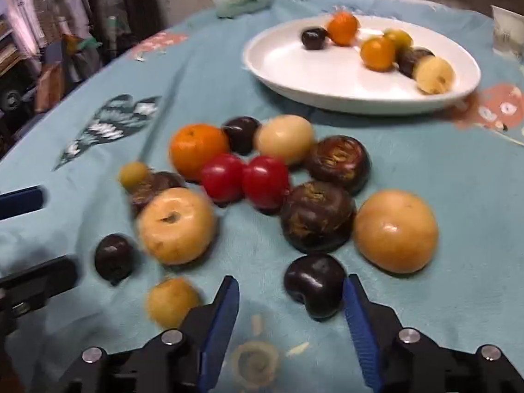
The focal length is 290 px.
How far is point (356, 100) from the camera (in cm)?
19.2
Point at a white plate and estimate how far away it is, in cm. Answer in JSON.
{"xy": [330, 78], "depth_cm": 26.8}
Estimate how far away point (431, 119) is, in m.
0.21
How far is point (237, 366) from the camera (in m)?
0.12
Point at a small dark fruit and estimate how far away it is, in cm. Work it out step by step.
Location: (314, 279)
Endpoints: (299, 302), (338, 261)
Apparent size = sqrt((338 - 299)^2 + (302 - 261)^2) = 57 px
Real size ≈ 2.7 cm
Distance = focal length * real size / apparent size = 290 * 2.7 / 57 = 13.7 cm
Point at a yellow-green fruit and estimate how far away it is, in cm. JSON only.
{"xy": [170, 299], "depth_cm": 12.4}
